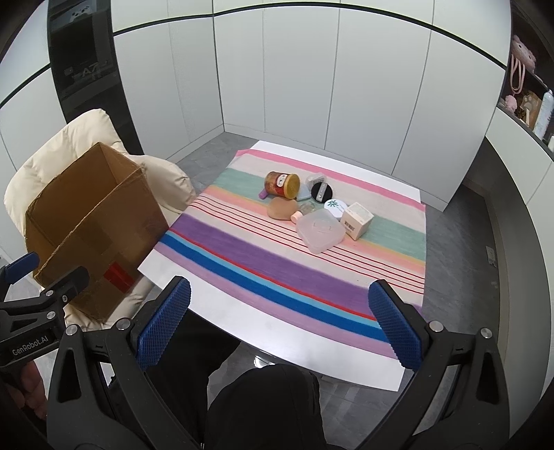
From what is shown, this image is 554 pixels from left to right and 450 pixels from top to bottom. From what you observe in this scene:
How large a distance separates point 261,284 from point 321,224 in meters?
0.16

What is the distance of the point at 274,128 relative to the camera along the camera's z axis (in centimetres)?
142.5

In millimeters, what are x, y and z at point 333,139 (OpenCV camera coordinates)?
(349, -487, 1239)

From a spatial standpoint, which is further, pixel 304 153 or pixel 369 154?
pixel 369 154

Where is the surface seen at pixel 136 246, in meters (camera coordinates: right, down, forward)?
(-0.292, 0.059, 0.369)

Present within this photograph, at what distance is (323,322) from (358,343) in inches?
2.75

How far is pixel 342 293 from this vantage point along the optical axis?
345 millimetres

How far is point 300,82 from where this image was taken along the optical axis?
1080 millimetres

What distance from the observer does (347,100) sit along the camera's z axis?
101.6cm

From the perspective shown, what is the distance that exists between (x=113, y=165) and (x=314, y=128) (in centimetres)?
114.9

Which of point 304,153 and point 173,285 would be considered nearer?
point 173,285

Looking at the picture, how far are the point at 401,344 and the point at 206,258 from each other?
1.233ft

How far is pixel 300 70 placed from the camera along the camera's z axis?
1.02 metres

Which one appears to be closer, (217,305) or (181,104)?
(217,305)

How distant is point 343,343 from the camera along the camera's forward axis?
28.7 cm

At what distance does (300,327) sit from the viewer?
0.31 m

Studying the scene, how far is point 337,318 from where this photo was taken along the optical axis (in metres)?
0.32

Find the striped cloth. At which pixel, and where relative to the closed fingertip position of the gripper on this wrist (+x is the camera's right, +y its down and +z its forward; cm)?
[262,262], offset (-2.9, 4.7, 25.8)
